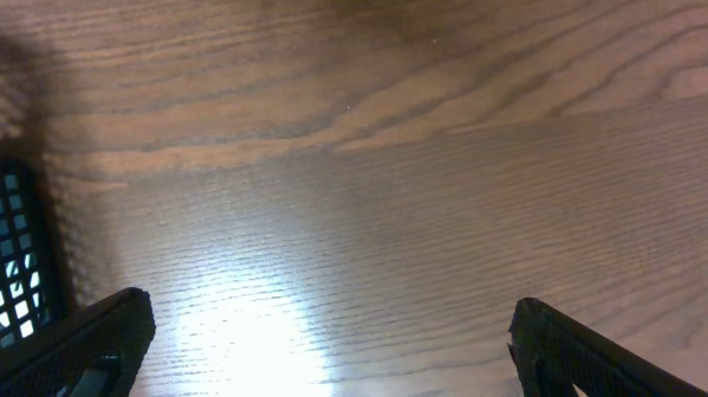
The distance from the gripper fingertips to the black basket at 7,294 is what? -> 0.220 meters
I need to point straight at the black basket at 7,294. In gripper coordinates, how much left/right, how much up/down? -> left 0.183 meters and down 0.076 meters
